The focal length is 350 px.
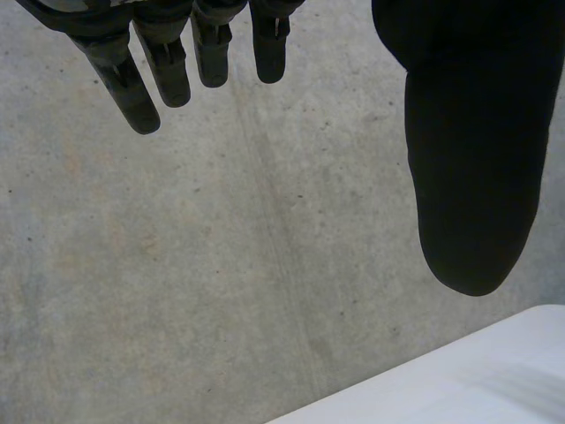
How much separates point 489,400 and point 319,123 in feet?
2.087

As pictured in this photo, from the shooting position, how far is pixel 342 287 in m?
0.764

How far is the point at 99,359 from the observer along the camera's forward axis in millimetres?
628

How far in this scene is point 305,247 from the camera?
0.753 metres

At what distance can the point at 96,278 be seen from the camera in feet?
2.102

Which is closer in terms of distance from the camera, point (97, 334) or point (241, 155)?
point (97, 334)

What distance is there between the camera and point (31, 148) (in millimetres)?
635

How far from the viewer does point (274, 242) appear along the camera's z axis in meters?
0.735

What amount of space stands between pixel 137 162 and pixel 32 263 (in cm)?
25.9

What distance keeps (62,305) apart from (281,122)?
56.0 cm

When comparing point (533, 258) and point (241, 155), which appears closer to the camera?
point (241, 155)

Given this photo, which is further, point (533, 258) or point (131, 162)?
point (533, 258)

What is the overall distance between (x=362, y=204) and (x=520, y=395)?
0.458 m

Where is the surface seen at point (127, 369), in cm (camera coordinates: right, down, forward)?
(-28.9, 28.7, 63.8)

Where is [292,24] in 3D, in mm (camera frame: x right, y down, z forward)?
(22, -444, 802)

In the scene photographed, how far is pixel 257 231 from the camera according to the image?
2.390ft

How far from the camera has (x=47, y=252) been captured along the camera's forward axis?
0.625 m
